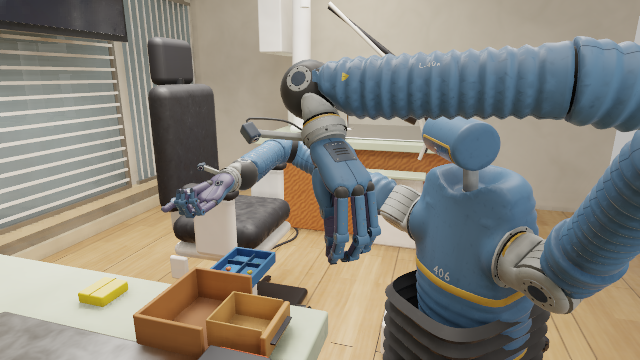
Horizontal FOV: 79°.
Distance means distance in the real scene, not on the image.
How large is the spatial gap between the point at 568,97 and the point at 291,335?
0.722 metres

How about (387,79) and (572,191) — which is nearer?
(387,79)

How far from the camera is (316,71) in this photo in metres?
0.527

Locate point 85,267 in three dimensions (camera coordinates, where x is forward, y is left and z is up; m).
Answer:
(3.144, 1.893, -0.706)

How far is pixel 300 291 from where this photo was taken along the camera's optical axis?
268.7 cm

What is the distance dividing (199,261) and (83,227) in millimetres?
1304

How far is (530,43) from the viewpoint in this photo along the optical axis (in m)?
4.139

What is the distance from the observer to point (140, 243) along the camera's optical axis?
141.49 inches

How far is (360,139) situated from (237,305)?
277.5cm

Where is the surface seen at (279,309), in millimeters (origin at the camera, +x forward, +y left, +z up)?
(876, 91, -291)

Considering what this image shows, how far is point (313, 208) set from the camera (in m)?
3.800

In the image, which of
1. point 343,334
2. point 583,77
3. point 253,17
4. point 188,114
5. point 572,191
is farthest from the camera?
point 253,17

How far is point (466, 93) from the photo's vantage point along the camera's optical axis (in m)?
0.454

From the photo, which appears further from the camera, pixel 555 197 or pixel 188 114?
pixel 555 197

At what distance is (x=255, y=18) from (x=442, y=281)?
183.44 inches

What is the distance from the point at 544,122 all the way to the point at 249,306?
4.371m

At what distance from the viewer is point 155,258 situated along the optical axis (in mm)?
3300

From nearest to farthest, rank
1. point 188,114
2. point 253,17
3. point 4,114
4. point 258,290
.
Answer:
1. point 188,114
2. point 258,290
3. point 4,114
4. point 253,17

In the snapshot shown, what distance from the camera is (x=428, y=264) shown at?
1099mm

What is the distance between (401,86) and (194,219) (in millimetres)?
1724

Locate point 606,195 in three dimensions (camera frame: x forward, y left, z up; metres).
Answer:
(0.571, -0.420, -0.023)

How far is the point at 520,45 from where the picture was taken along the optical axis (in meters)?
4.169
